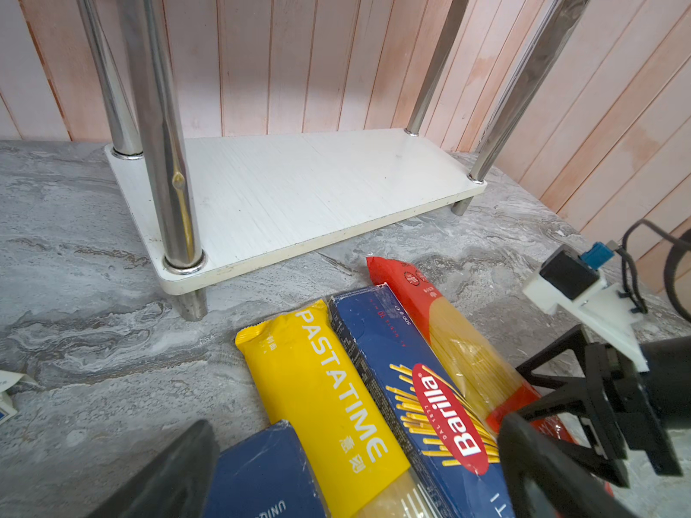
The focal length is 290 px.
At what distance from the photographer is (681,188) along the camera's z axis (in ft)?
1.734

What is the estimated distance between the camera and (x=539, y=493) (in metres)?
0.074

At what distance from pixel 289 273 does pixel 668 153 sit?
0.743m

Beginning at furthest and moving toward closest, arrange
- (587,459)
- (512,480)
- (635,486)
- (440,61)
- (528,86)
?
(440,61) → (528,86) → (635,486) → (587,459) → (512,480)

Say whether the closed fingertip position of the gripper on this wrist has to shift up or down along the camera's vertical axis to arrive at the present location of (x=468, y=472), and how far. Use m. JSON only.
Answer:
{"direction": "down", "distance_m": 0.090}

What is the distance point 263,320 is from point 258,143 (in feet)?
0.738

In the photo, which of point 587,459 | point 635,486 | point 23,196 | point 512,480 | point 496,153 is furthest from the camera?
point 496,153

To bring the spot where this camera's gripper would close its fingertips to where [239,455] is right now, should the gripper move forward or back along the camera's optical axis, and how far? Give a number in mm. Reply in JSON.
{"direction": "forward", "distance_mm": 54}

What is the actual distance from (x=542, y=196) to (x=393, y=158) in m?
0.520

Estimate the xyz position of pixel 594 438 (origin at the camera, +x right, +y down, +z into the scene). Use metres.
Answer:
(0.181, 0.122, 0.200)

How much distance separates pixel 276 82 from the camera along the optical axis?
510 mm

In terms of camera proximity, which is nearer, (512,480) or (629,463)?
(512,480)

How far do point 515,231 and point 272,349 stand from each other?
20.14 inches

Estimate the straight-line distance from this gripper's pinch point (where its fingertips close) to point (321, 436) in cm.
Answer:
12.8

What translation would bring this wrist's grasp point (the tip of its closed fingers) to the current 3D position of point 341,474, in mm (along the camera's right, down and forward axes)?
(-5, 80, 96)

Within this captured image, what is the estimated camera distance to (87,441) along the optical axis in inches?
7.75

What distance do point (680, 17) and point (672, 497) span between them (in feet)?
2.361

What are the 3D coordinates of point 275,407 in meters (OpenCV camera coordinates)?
(-0.052, 0.105, 0.218)

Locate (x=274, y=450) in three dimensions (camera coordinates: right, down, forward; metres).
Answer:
(-0.037, 0.094, 0.151)

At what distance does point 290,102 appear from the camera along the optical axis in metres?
0.540

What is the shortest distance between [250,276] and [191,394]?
0.124 metres

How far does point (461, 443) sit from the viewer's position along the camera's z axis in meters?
0.211

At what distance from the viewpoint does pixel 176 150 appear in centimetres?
17.3

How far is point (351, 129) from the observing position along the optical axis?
0.631m

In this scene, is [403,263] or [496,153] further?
[496,153]

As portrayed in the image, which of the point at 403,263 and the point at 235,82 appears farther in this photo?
the point at 235,82

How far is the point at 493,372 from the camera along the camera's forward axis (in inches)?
10.82
